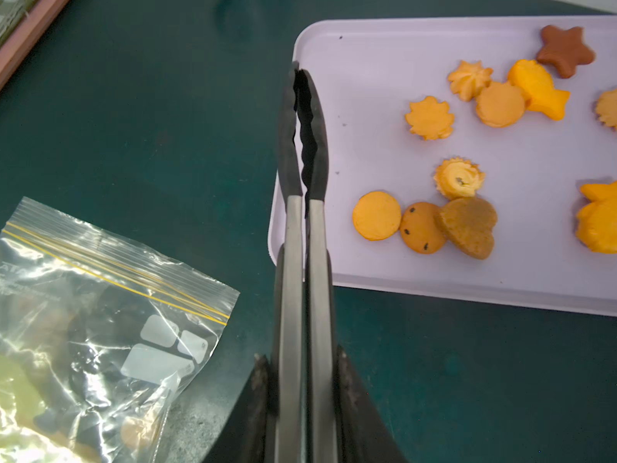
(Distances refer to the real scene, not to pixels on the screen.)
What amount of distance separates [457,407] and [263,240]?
0.198 m

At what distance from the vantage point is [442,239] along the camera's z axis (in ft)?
0.766

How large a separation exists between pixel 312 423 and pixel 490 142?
287 millimetres

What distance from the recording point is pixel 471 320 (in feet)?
0.717

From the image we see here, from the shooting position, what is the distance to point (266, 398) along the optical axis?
0.231 feet

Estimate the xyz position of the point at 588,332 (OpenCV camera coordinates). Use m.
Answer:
(0.218, 0.074, 0.212)

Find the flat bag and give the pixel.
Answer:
[101, 281]

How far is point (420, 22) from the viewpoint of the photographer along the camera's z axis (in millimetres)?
297

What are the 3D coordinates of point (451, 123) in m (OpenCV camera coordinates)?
(0.140, -0.099, 0.258)

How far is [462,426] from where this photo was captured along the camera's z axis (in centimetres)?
20.0

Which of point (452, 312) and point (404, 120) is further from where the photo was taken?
point (404, 120)

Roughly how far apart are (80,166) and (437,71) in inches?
15.99

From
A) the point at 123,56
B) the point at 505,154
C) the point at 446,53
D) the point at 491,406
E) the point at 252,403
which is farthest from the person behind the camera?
the point at 123,56

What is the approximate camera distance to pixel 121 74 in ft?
1.030

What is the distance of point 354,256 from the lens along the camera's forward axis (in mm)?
236

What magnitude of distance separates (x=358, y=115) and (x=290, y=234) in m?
0.226

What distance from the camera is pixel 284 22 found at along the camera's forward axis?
12.50 inches

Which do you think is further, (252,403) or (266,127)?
(266,127)

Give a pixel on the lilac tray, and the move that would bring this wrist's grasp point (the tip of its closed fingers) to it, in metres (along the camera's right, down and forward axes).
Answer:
(381, 60), offset (0.084, -0.227, 0.194)
